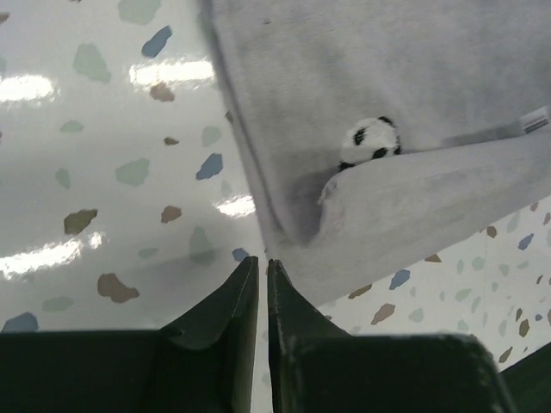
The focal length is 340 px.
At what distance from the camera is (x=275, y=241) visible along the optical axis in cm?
18.4

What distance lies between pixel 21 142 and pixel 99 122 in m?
0.03

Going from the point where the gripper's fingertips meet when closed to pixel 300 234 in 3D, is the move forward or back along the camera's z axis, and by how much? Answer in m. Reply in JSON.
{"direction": "forward", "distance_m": 0.037}

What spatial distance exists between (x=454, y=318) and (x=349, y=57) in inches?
8.39

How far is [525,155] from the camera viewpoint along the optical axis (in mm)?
246

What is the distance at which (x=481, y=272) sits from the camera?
0.26m

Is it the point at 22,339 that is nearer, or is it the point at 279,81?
the point at 22,339

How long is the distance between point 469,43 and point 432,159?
7.8cm

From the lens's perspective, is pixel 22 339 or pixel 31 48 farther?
pixel 31 48

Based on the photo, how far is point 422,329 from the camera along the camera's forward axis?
0.25m

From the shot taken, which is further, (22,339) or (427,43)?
(427,43)

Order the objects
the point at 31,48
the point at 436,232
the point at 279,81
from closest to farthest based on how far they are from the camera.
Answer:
the point at 31,48
the point at 279,81
the point at 436,232

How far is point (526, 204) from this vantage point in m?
0.27

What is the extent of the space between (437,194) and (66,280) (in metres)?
0.21

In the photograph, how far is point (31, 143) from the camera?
0.433 feet

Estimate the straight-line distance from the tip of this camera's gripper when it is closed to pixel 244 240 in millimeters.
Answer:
32

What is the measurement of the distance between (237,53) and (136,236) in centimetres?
9.7

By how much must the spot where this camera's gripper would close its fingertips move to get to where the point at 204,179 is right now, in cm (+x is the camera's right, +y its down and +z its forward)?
(-2.9, -3.9, 1.4)

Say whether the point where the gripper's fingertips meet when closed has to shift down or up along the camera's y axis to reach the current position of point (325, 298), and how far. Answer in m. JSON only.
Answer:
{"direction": "down", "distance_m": 0.030}

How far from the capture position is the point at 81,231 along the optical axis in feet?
0.48

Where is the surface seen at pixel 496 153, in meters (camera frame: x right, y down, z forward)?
(0.149, -0.039, 0.230)

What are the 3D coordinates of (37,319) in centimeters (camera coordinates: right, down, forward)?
(-10.7, 4.9, 14.6)

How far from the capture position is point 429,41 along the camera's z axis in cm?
19.7

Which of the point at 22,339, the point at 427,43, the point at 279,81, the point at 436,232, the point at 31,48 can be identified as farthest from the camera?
the point at 436,232

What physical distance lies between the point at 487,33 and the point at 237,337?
0.25 m

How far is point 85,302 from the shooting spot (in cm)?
15.3

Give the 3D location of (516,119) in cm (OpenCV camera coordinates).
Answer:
(17.1, -6.5, 24.1)
